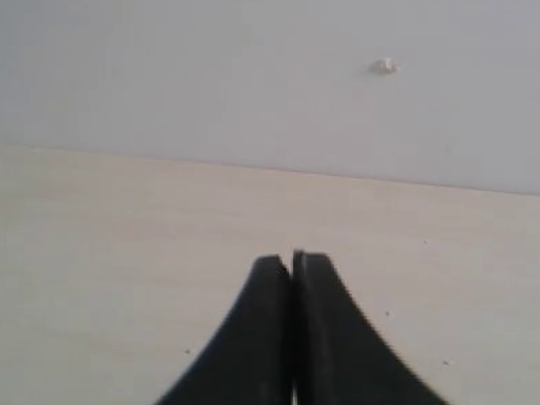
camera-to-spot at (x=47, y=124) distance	66.5 centimeters
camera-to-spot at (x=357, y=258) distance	57.3 centimeters
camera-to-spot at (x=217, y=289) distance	51.3 centimeters
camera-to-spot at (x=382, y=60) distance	64.3 centimeters
